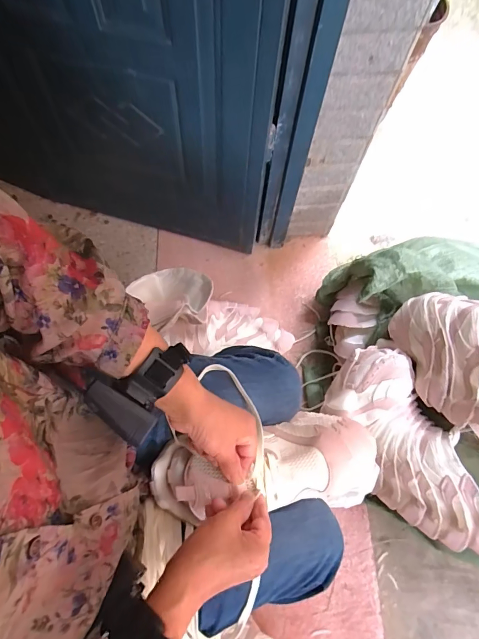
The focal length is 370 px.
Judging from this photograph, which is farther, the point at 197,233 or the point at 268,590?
the point at 197,233

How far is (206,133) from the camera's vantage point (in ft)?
2.49

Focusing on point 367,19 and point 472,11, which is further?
point 472,11

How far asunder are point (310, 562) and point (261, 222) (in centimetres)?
79.9

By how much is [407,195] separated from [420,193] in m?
0.05

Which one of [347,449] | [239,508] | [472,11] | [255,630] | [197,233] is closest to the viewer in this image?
[239,508]

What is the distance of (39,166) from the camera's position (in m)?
0.91

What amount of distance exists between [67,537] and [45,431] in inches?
3.38

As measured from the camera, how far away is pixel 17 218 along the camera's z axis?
259mm

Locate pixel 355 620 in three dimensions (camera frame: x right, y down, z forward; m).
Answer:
(0.238, 0.629, 0.740)

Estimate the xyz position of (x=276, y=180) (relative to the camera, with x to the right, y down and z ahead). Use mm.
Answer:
(78, -310, 876)

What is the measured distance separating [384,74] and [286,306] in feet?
1.72

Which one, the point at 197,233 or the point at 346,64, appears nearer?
the point at 346,64

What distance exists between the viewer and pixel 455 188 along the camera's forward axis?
1.62m

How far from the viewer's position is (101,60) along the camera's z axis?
2.173 feet

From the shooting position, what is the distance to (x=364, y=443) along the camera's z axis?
0.49m

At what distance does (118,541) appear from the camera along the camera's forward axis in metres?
0.31

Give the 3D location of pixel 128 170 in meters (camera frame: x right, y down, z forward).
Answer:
(-0.268, -0.346, 0.891)

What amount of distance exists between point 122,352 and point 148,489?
21.2 centimetres

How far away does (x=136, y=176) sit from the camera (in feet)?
2.96

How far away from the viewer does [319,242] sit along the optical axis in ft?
3.63

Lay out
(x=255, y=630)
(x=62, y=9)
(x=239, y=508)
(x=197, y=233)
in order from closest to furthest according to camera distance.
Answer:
1. (x=239, y=508)
2. (x=62, y=9)
3. (x=255, y=630)
4. (x=197, y=233)

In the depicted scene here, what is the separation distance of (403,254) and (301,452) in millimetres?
523
